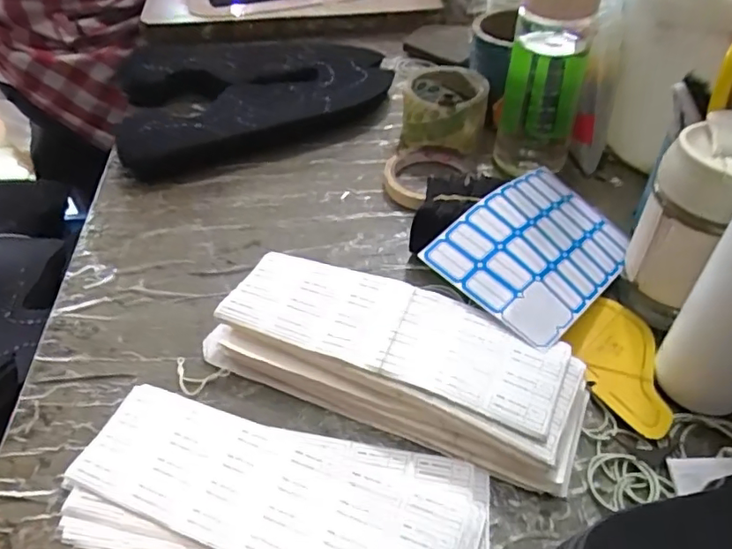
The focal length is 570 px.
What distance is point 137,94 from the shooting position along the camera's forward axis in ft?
2.385

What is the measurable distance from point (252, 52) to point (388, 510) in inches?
24.41

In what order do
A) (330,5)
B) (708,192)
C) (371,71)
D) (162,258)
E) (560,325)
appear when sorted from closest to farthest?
(708,192), (560,325), (162,258), (371,71), (330,5)

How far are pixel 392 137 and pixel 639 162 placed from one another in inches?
10.47

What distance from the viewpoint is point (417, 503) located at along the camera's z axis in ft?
1.194

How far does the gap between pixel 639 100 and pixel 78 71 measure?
80.3cm

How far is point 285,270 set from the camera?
18.73 inches

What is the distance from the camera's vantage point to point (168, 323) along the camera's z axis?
48.0 centimetres

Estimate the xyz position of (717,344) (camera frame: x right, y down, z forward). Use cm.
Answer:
(23.3, 4.6, 38.0)

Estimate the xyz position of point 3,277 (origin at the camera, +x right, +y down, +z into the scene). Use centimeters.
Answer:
(-38.7, 0.3, 61.3)

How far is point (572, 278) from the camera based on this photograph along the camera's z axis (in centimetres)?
45.6

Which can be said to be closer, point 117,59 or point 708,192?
point 708,192

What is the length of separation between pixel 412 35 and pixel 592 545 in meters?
0.734

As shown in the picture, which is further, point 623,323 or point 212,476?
point 623,323

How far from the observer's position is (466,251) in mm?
451

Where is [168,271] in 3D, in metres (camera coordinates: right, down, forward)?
(-0.179, -0.003, 0.523)

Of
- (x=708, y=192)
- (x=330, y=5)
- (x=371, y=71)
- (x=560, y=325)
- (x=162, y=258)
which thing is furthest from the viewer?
(x=330, y=5)

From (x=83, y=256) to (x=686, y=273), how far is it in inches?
19.98

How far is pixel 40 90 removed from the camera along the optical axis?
2.957ft

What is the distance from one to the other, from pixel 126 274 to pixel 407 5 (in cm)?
60.5

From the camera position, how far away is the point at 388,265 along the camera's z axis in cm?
52.8

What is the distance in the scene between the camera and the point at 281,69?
71.3cm

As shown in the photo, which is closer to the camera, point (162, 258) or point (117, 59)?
point (162, 258)
